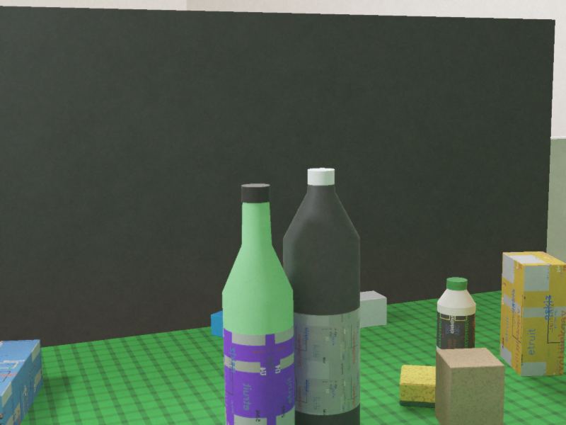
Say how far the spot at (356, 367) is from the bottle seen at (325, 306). Around 9.0 cm
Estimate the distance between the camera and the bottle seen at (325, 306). Around 85.1 cm
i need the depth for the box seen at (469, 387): Around 88.6 cm
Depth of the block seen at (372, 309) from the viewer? Around 132.2 cm
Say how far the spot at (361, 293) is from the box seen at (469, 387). Around 47.8 cm
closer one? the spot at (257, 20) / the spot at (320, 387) The spot at (320, 387)
